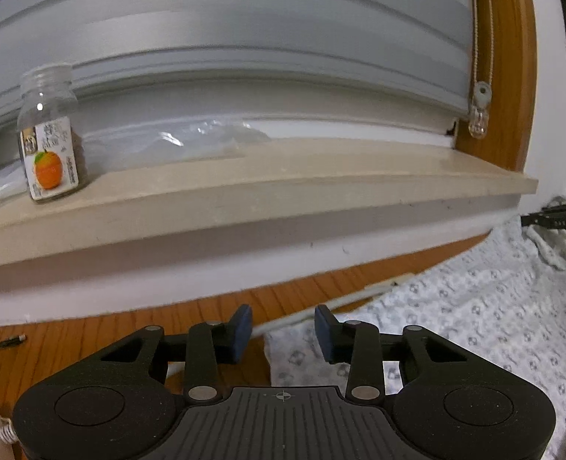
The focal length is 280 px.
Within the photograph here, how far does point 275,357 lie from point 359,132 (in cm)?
27.4

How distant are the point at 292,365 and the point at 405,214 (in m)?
0.21

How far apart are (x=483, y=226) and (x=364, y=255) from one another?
24.3 cm

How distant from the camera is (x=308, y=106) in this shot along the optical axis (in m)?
0.28

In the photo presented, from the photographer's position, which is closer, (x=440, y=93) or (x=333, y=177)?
(x=333, y=177)

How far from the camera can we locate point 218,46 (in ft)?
0.67

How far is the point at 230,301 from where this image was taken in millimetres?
230

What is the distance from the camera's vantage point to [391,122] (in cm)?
32.9

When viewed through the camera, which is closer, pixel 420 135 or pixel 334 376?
pixel 334 376

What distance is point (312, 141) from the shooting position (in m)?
0.28

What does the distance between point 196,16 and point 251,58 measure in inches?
2.71

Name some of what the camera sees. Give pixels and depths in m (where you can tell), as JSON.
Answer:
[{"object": "sill", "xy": [315, 176], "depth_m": 0.175}, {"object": "thin white rod", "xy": [333, 306]}, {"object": "jar", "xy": [49, 139]}]

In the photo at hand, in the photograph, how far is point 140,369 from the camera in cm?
6.2

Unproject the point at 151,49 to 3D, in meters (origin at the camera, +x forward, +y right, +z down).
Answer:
(0.184, -0.115, -0.160)

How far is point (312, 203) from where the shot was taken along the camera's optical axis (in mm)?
182

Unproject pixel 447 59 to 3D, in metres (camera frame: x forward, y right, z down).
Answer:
(0.282, 0.230, -0.242)

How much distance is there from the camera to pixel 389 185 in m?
0.20

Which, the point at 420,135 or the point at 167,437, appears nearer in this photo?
the point at 167,437
